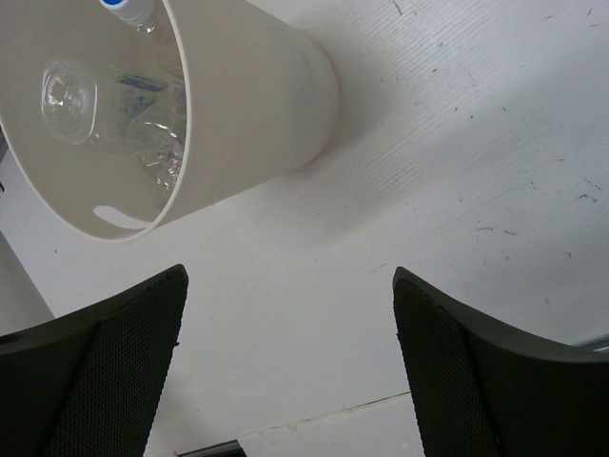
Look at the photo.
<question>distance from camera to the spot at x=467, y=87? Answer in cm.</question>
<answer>Around 34.5 centimetres.</answer>
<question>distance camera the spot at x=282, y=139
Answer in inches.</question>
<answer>I'd say 11.8 inches.</answer>
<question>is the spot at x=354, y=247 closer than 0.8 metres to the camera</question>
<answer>yes</answer>
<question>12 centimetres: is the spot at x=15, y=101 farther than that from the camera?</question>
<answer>yes</answer>
